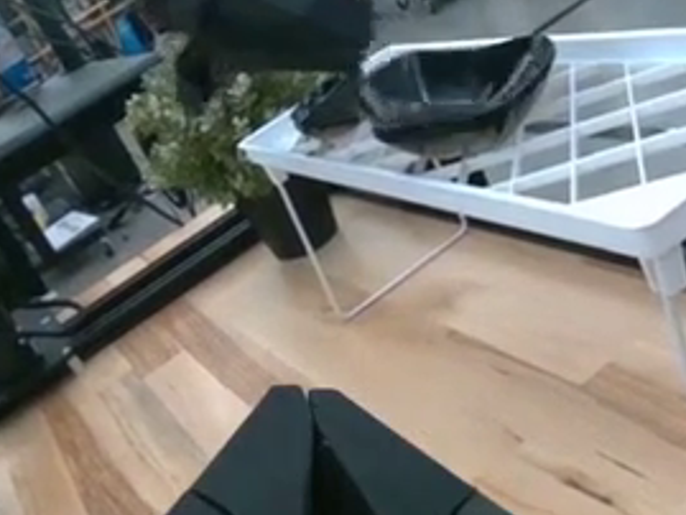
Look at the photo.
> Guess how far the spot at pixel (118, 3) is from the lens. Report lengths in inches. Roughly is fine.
17 in
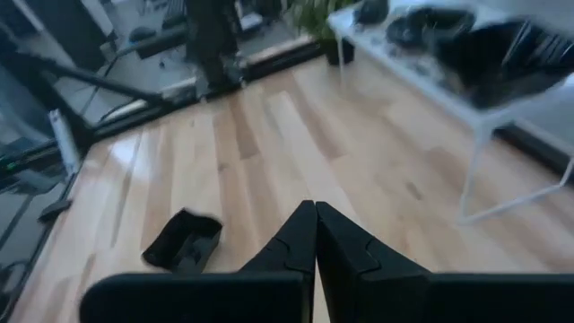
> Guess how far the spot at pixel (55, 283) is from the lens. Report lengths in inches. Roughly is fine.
16 in
